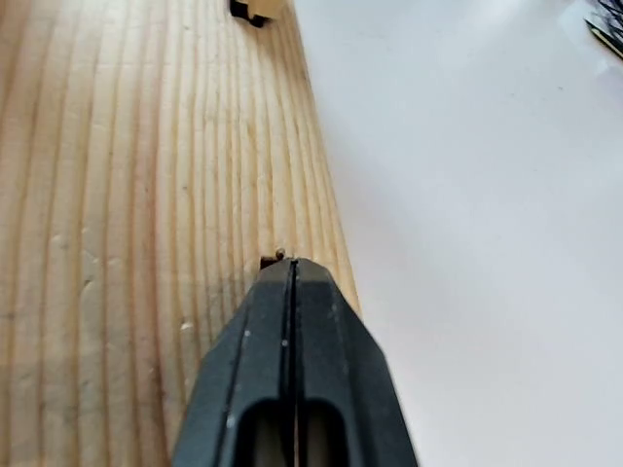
In the comparison between the spot at pixel x=298, y=158 and the spot at pixel x=38, y=200, the closer to the camera is the spot at pixel x=38, y=200.
In camera coordinates, the spot at pixel x=261, y=35 has a depth of 14cm.
Relative to the camera, the spot at pixel x=350, y=323 sits at a depth of 7cm.
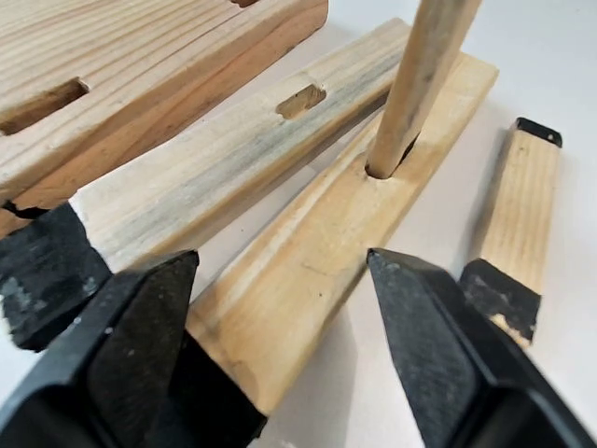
In the comparison between the spot at pixel x=257, y=239 and the spot at pixel x=127, y=23, the closer to the camera is the spot at pixel x=257, y=239.
In camera coordinates, the spot at pixel x=313, y=206 has a depth of 11cm.
Relative to the camera, the spot at pixel x=249, y=177 sits at a depth of 12cm.
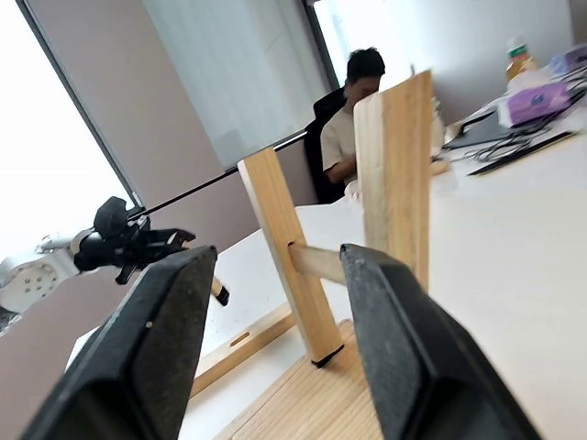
In the comparison between the spot at pixel x=541, y=112 and the spot at pixel x=568, y=379, the closer to the camera is the spot at pixel x=568, y=379.
In camera coordinates, the spot at pixel x=115, y=181 has a depth of 143cm.
Relative to the camera, the spot at pixel x=441, y=313 sits at a depth of 6cm.
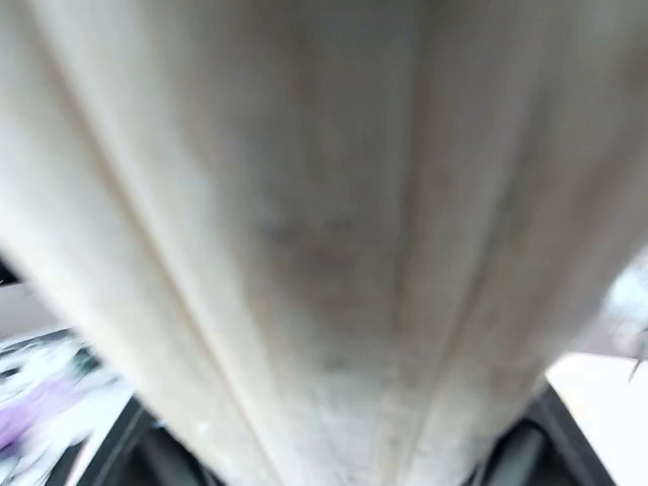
In the comparison between the spot at pixel x=481, y=348 and the spot at pixel x=250, y=285, the closer to the camera is the spot at pixel x=481, y=348.
In camera coordinates, the spot at pixel x=481, y=325 has a depth of 8cm.
Relative to the camera, the spot at pixel x=211, y=430 sits at a depth of 7cm.
